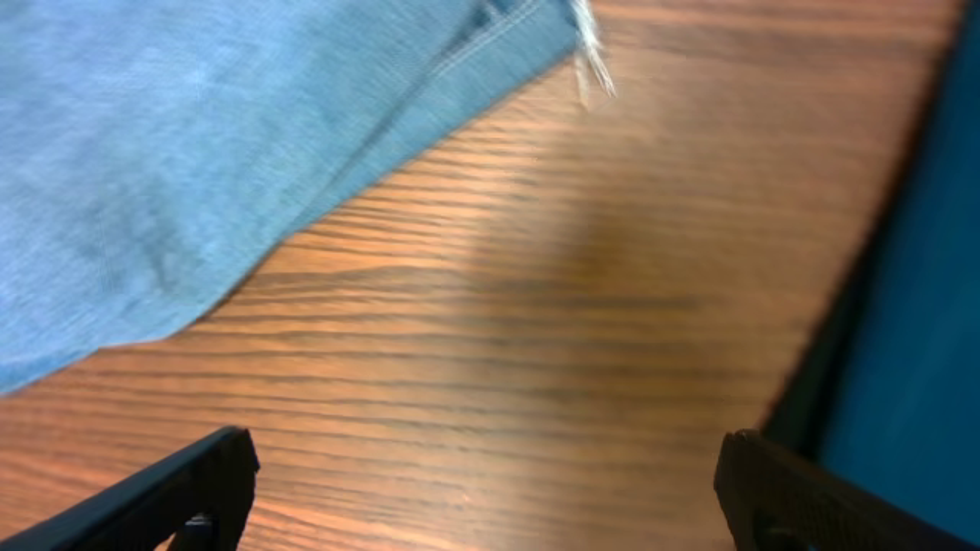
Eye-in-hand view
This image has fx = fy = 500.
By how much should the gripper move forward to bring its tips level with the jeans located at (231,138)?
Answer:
5.1 inches.
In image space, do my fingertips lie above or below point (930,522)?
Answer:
Above.
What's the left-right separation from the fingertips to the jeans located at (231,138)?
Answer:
Left 4.0 inches.
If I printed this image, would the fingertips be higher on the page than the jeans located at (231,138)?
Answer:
No.
